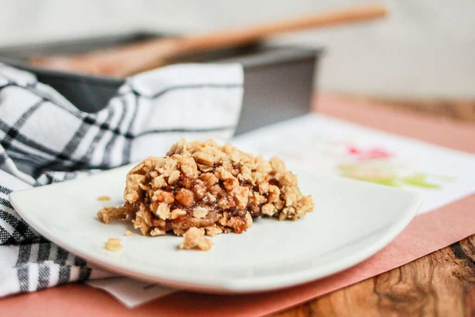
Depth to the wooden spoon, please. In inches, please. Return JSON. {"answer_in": 25.0}
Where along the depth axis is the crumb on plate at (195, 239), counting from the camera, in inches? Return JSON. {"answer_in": 12.5}
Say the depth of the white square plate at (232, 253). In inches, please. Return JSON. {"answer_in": 12.5}
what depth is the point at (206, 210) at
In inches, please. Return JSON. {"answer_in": 13.3}
